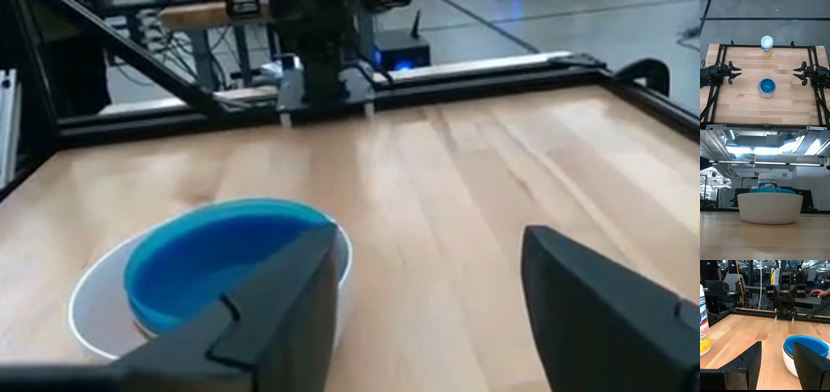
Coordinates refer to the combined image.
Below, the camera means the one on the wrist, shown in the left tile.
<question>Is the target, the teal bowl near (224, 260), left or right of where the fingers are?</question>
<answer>Left</answer>
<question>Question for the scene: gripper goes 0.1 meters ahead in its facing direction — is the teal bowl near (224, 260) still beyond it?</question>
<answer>Yes</answer>
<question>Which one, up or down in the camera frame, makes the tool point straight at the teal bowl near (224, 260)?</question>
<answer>Down</answer>
